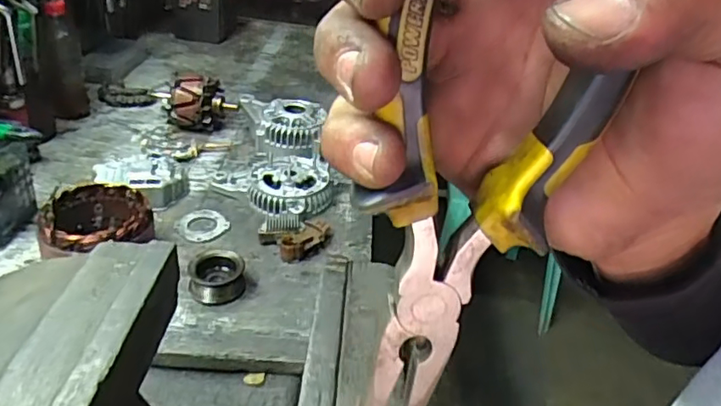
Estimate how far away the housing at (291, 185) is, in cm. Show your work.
Opposite edges: (248, 186), (335, 186)
Physical size ≈ 12.5 cm
Size in the image = 335 - 248 = 87 px
Focal length ≈ 560 px
Depth = focal length * physical size / size in the image = 560 * 12.5 / 87 = 80.5 cm
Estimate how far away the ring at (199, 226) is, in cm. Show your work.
Opposite edges: (175, 226), (230, 226)
Physical size ≈ 7.2 cm
Size in the image = 230 - 175 = 55 px
Depth = focal length * physical size / size in the image = 560 * 7.2 / 55 = 73.3 cm
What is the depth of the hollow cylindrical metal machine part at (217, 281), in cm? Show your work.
Opposite edges: (189, 278), (246, 278)
Physical size ≈ 6.5 cm
Size in the image = 246 - 189 = 57 px
Depth = focal length * physical size / size in the image = 560 * 6.5 / 57 = 63.9 cm
